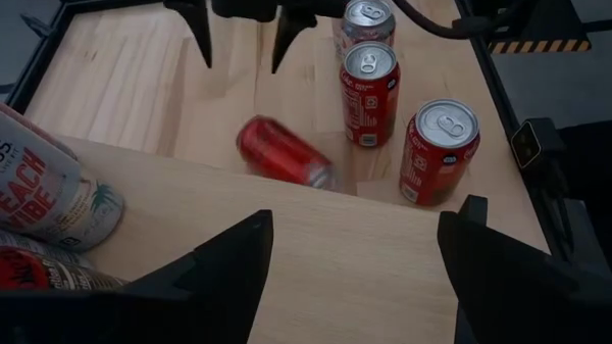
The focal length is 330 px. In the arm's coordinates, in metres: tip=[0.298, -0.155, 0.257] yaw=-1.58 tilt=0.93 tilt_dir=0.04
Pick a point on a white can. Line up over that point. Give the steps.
White can: pixel (59, 206)
Where the gripper would land: (359, 303)
Gap right in the image: about -0.182 m
Gap up in the image: about 0.048 m
Image right, in the arm's axes = (cos(yaw), sin(yaw)) = (cos(-1.58), sin(-1.58)) = (-0.009, -1.000)
Image up, in the arm's axes = (-sin(yaw), cos(yaw)) = (1.000, -0.009)
Move = gap right * image right + gap up * image up = -0.182 * (-0.009, -1.000) + 0.048 * (1.000, -0.009) = (0.050, 0.182) m
Goal = tip + move = (0.298, -0.155) + (0.050, 0.182) = (0.348, 0.027) m
Length of the move = sqrt(0.050^2 + 0.182^2) = 0.189 m
Lined up before the move (within 0.02 m)? 0.189 >= 0.02, so no
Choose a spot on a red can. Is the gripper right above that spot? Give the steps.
Red can: pixel (282, 157)
Where the gripper would land: (359, 303)
Gap right in the image: about -0.077 m
Gap up in the image: about 0.168 m
Image right, in the arm's axes = (cos(yaw), sin(yaw)) = (cos(-1.58), sin(-1.58)) = (-0.009, -1.000)
Image up, in the arm's axes = (-sin(yaw), cos(yaw)) = (1.000, -0.009)
Move = gap right * image right + gap up * image up = -0.077 * (-0.009, -1.000) + 0.168 * (1.000, -0.009) = (0.169, 0.075) m
Goal = tip + move = (0.298, -0.155) + (0.169, 0.075) = (0.467, -0.080) m
Length of the move = sqrt(0.169^2 + 0.075^2) = 0.185 m
Lined up (within 0.02 m)? 0.185 >= 0.02, so no
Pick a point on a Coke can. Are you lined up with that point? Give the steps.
Coke can: pixel (368, 19)
Where the gripper would land: (359, 303)
Gap right in the image: about 0.026 m
Gap up in the image: about 0.298 m
Image right, in the arm's axes = (cos(yaw), sin(yaw)) = (cos(-1.58), sin(-1.58)) = (-0.009, -1.000)
Image up, in the arm's axes = (-sin(yaw), cos(yaw)) = (1.000, -0.009)
Move = gap right * image right + gap up * image up = 0.026 * (-0.009, -1.000) + 0.298 * (1.000, -0.009) = (0.298, -0.029) m
Goal = tip + move = (0.298, -0.155) + (0.298, -0.029) = (0.596, -0.184) m
Length of the move = sqrt(0.298^2 + (-0.029)^2) = 0.299 m
Lined up (within 0.02 m)? 0.299 >= 0.02, so no
